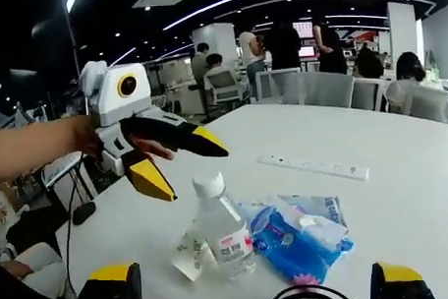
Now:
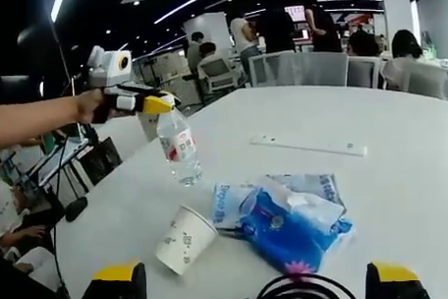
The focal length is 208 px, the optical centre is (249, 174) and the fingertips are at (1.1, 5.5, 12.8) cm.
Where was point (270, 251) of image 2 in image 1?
[281, 264]
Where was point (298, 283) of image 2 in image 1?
[305, 293]
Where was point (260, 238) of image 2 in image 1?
[272, 253]
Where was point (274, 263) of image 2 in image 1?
[284, 275]
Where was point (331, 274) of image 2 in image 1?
[334, 286]
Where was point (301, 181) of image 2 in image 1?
[308, 202]
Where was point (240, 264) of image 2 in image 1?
[252, 274]
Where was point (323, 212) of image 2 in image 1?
[329, 233]
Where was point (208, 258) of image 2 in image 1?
[221, 267]
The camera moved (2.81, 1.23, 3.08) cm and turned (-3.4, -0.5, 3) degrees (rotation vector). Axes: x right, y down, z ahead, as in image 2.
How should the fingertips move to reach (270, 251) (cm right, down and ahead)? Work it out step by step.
Match in image 1: (281, 264)
Lens distortion: too large to triangulate
Depth by eye ~ 26.1 cm
Right of the camera ~ 2.8 cm
Down from the camera ~ 10.1 cm
From the fingertips = (right, down, depth) - fingertips = (2.8, 10.1, 26.1) - (1.1, 5.5, 12.8) = (1.7, 4.6, 13.3) cm
Between the fingers? no
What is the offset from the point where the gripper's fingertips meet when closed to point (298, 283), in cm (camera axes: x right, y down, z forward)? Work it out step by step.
Match in image 1: (305, 293)
Lens distortion: too large to triangulate
Depth by eye ~ 22.0 cm
Right of the camera ~ 5.8 cm
Down from the camera ~ 13.0 cm
From the fingertips = (right, down, depth) - fingertips = (5.8, 13.0, 22.0) - (1.1, 5.5, 12.8) = (4.7, 7.5, 9.2) cm
Between the fingers? no
